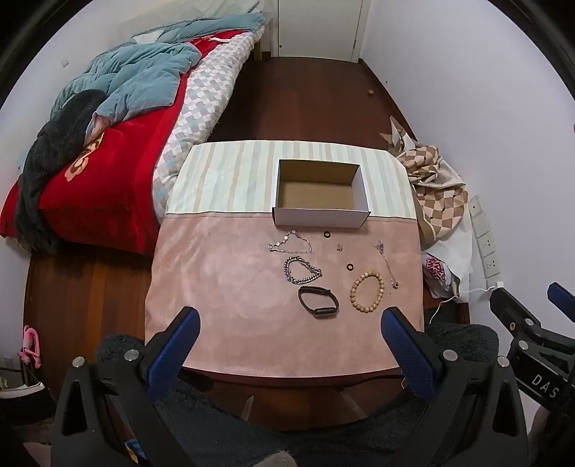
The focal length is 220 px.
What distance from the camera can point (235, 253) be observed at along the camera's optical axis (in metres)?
0.411

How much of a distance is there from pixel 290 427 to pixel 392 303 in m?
0.649

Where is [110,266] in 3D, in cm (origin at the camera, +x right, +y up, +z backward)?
(-85.7, -10.9, -80.0)

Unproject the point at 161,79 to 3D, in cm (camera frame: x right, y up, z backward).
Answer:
(-44.9, 57.8, -51.0)

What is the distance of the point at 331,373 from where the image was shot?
33.1cm

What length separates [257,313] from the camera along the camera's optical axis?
0.370 metres

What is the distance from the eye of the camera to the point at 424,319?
737mm

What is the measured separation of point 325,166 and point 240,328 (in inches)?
13.93

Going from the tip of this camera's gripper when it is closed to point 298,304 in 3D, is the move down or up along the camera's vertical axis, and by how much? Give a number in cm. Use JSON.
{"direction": "down", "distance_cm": 7.1}

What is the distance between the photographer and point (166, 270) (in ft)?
1.279

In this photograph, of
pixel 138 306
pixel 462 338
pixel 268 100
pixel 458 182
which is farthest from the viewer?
pixel 268 100

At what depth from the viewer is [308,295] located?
0.385m

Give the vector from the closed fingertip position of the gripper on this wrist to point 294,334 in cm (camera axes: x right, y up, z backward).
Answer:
(0.9, -12.1, -22.7)

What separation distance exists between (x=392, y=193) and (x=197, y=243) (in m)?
0.450

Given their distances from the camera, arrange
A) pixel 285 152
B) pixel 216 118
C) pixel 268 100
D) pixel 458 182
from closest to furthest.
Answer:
pixel 285 152 < pixel 216 118 < pixel 458 182 < pixel 268 100

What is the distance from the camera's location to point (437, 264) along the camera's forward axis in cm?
68.7

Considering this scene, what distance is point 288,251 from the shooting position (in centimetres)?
41.6

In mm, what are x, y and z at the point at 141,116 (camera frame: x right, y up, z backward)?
(-494, 429, -523)

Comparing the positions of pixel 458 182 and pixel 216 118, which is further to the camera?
pixel 458 182

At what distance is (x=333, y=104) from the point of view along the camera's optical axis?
1.285 metres

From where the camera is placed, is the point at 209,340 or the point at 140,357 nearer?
the point at 140,357

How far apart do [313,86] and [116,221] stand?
5.274 ft

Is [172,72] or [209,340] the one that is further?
[172,72]

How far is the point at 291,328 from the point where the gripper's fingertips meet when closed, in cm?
25.6

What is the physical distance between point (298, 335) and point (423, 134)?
1.291 meters

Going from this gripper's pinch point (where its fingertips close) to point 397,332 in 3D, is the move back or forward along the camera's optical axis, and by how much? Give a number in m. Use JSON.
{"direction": "back", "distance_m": 0.041}

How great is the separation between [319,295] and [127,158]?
58.3 cm
